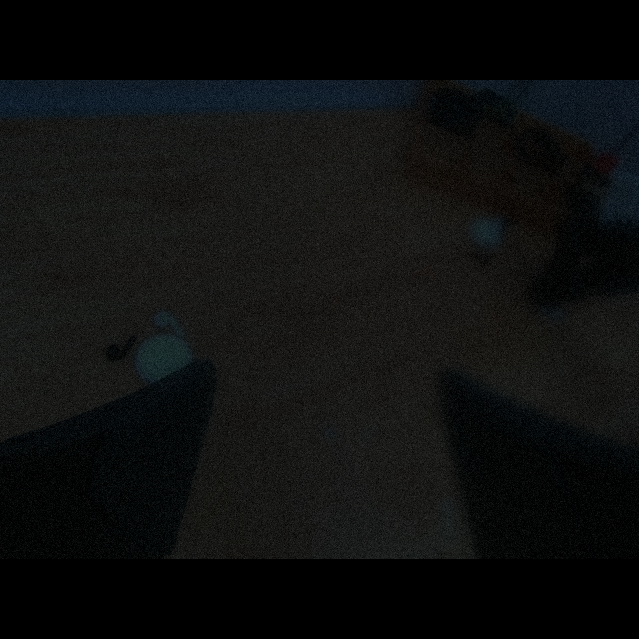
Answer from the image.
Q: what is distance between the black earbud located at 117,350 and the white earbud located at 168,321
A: 0.05 m
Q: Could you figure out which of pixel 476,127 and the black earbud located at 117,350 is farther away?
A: Pixel 476,127
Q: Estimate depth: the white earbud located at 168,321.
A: 0.38 m
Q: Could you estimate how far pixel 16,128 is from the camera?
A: 0.45 m
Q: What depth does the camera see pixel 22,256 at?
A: 0.38 m
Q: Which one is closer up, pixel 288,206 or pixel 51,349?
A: Pixel 51,349
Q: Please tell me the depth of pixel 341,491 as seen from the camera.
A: 0.36 m
